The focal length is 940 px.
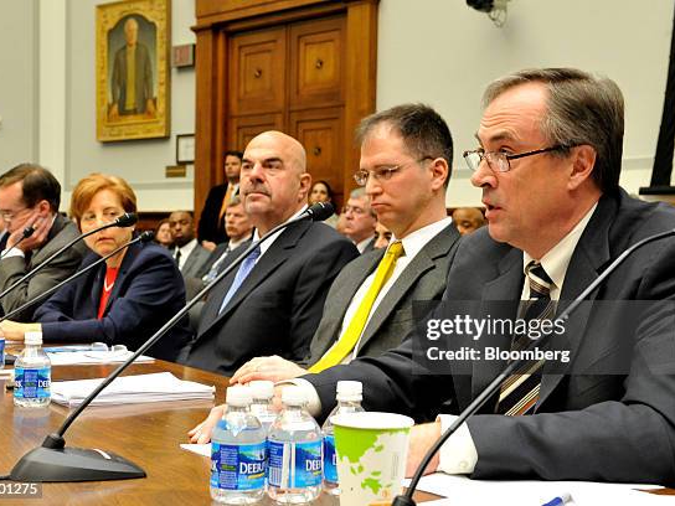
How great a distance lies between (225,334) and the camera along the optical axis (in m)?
3.04

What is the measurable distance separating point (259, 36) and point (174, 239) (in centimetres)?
197

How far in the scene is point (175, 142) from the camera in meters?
9.14

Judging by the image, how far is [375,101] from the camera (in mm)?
7373

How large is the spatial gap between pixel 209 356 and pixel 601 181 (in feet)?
5.40

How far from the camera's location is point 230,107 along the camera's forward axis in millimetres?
8694

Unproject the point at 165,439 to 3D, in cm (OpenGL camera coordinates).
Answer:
(-31, -34, -171)

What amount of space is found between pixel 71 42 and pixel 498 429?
963cm

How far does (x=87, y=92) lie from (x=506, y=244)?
8767 mm

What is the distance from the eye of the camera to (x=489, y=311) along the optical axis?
6.25ft

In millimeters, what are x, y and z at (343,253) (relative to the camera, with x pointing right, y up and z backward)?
(18, -2, -3027)

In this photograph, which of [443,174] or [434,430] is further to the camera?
[443,174]

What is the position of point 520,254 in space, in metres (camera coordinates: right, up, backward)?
(0.38, 0.00, -1.94)

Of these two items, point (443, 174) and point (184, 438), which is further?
point (443, 174)

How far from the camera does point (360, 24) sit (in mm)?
7362

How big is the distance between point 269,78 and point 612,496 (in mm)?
7393

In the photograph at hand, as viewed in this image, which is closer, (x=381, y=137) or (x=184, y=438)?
(x=184, y=438)

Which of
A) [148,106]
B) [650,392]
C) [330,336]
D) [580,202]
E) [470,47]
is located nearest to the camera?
[650,392]

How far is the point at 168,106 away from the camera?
9167 mm

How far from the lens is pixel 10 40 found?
1049 centimetres

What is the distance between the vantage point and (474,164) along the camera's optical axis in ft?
6.65

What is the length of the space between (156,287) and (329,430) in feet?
7.10

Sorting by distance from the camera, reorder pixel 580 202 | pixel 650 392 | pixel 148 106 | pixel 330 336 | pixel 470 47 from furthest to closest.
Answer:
pixel 148 106 → pixel 470 47 → pixel 330 336 → pixel 580 202 → pixel 650 392
